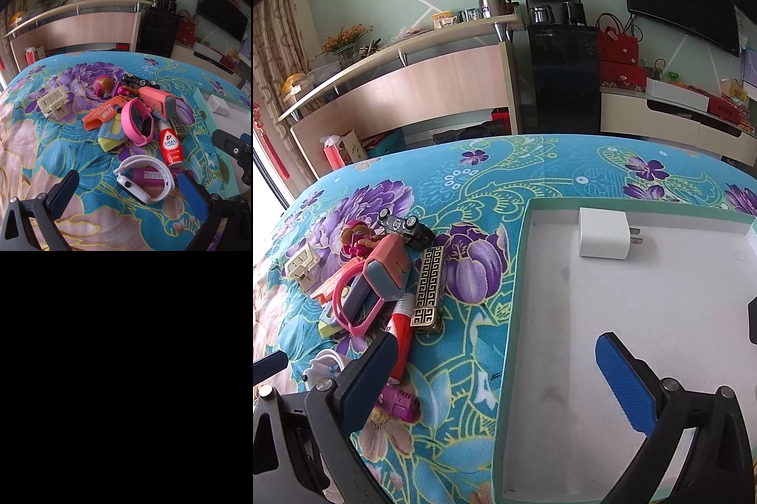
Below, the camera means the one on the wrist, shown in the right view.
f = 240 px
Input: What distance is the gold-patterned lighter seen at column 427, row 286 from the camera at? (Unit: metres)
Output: Approximately 0.183 metres.
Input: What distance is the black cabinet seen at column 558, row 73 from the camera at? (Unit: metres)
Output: Approximately 0.875 metres.
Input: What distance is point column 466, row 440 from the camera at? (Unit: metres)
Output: Approximately 0.113 metres.
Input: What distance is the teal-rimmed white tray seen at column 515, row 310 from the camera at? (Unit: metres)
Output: Approximately 0.150 metres.
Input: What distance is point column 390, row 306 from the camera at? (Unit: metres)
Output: Approximately 0.190 metres.
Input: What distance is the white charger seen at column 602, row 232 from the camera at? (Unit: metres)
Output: Approximately 0.177 metres.
